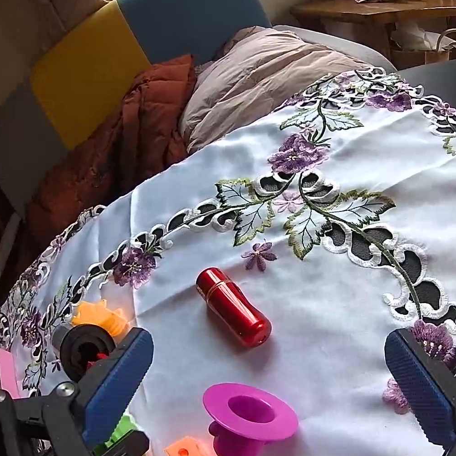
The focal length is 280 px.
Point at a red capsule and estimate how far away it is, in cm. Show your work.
Position in the image: (234, 307)
Edge pixels: (220, 318), (245, 295)
Span in pixels = √((245 − 220)² + (318 − 295)²) = 34 px
Actual span ≈ 2.4 cm
Depth = focal length × actual span / span in pixels = 280 × 2.4 / 34 = 19.8 cm
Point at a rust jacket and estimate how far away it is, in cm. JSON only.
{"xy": [125, 135], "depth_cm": 49.5}
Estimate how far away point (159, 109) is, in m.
0.496
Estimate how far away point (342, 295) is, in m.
0.191
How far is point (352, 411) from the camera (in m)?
0.144
